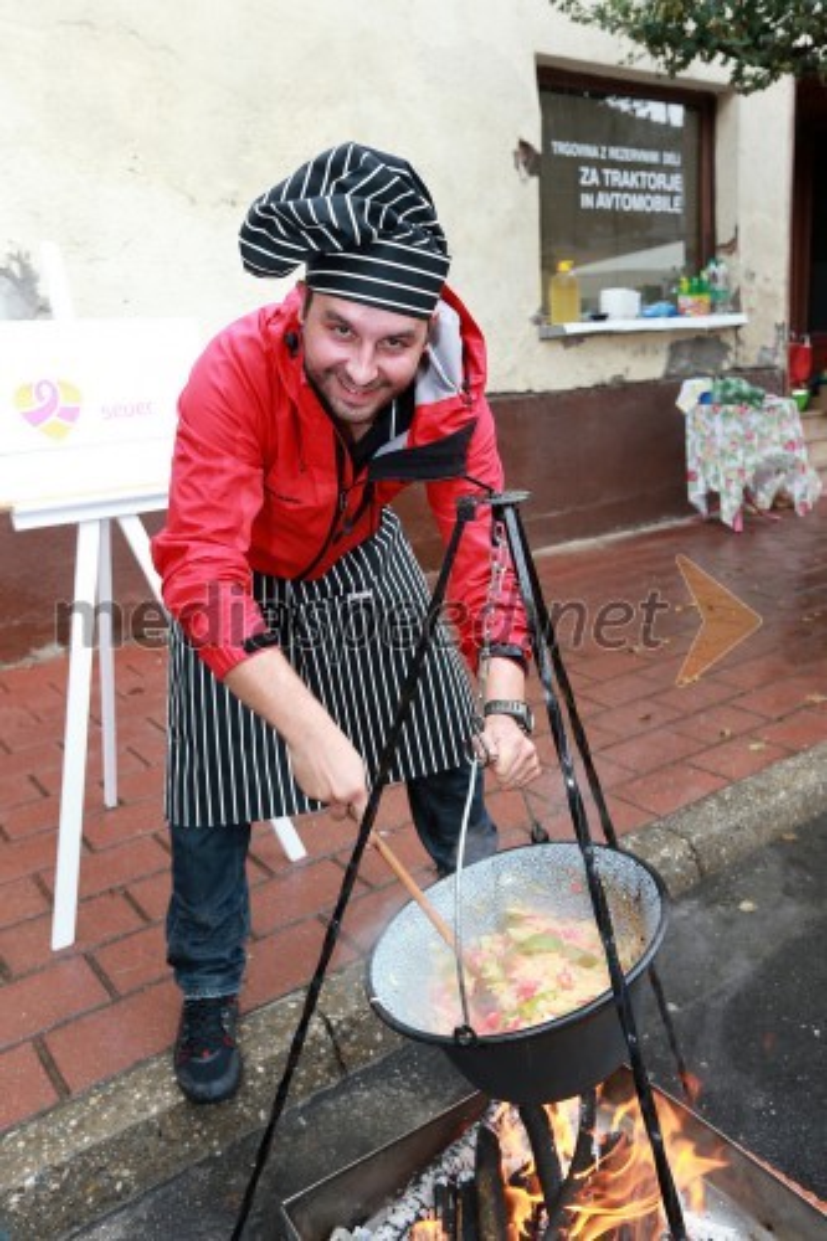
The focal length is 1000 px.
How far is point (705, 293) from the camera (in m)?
7.627
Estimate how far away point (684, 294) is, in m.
7.625
